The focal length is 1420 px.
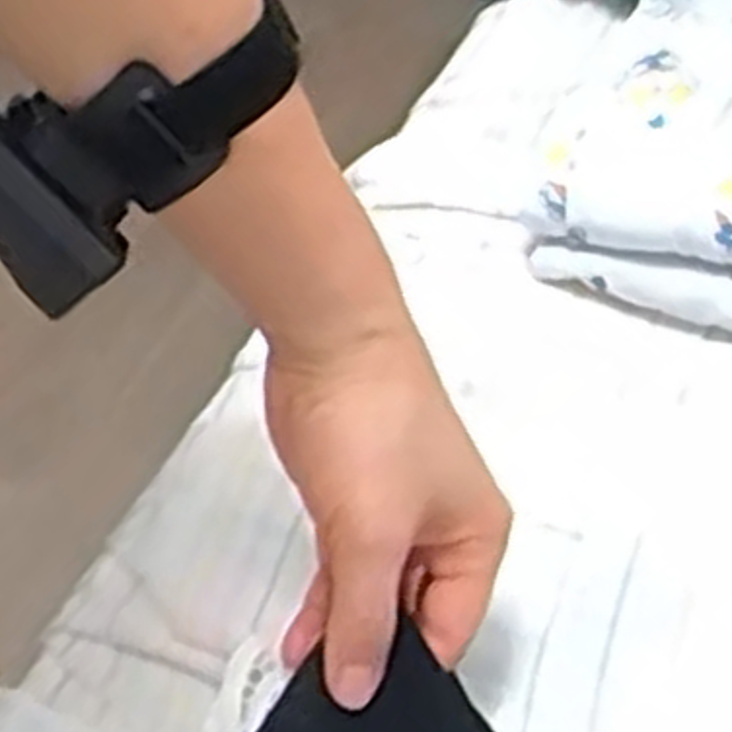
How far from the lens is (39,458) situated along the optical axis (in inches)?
44.77

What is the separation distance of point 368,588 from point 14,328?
780 mm

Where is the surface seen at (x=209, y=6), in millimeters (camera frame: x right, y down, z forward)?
(-40, -91, 357)

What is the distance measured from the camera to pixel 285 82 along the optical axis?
38.3cm

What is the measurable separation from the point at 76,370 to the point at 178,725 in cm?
63.9

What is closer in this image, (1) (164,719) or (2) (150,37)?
(2) (150,37)

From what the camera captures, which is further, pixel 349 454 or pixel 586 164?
pixel 586 164

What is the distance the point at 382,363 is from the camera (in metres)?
0.41

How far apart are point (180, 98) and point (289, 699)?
0.587 feet

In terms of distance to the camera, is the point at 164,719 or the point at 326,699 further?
the point at 164,719

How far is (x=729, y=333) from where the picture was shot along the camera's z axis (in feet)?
1.82

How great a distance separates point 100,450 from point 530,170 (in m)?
0.55

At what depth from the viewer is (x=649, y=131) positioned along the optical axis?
573 mm

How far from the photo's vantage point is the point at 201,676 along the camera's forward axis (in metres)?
0.50

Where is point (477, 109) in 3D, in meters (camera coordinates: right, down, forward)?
(0.052, -0.120, 0.659)

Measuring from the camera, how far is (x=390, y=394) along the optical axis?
41.6cm

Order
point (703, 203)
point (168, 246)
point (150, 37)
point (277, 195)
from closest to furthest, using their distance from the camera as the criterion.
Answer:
point (150, 37) < point (277, 195) < point (703, 203) < point (168, 246)

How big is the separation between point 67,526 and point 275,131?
0.78m

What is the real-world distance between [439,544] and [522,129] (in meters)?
0.27

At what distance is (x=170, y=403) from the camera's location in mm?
1047

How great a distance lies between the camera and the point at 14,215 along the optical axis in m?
0.40

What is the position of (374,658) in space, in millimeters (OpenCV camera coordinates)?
(3, 85, 421)

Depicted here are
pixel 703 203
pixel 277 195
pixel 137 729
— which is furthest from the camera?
pixel 703 203
